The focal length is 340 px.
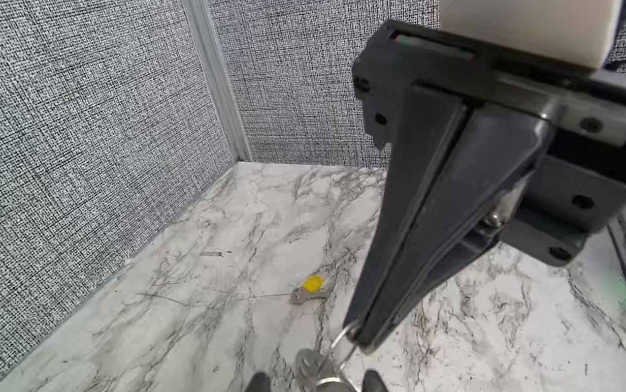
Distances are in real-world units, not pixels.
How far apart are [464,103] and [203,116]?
76.3 cm

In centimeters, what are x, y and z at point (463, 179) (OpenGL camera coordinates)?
(4.5, 0.5, -10.2)

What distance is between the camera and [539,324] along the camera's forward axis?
0.37 metres

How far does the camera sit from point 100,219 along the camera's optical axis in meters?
0.59

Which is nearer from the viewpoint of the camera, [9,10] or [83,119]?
[9,10]

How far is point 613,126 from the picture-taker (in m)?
0.10

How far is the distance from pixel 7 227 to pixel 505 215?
2.024 feet

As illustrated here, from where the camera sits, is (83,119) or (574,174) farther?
(83,119)

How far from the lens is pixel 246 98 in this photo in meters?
0.82

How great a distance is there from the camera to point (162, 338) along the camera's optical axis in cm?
44.7

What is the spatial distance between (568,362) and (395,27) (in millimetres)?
360

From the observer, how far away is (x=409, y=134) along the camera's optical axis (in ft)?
0.37

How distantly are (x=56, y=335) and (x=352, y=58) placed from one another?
65.4 cm

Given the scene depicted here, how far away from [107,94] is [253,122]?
0.33 meters

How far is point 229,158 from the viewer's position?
0.87 meters

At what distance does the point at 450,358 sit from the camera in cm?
35.5

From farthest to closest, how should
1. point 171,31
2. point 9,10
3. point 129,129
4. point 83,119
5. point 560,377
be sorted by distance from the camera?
point 171,31, point 129,129, point 83,119, point 9,10, point 560,377

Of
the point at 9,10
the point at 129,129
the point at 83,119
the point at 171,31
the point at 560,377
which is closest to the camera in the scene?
the point at 560,377

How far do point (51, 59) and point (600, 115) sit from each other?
656mm

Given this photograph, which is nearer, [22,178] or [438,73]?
[438,73]

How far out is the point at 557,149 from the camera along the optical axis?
0.381ft

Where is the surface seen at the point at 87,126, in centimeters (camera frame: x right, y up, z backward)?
(-37.7, 10.9, -56.8)

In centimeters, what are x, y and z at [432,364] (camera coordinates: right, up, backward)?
(12.4, -16.3, -35.4)
